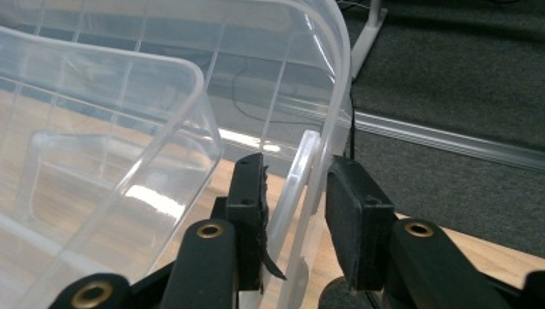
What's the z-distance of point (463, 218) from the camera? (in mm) 891 millimeters.
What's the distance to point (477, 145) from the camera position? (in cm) 100.8 centimeters.
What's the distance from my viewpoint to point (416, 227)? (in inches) 2.8 inches.
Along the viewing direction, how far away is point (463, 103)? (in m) 1.109 meters.
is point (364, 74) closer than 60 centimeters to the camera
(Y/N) N.
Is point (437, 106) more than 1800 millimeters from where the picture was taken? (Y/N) N.
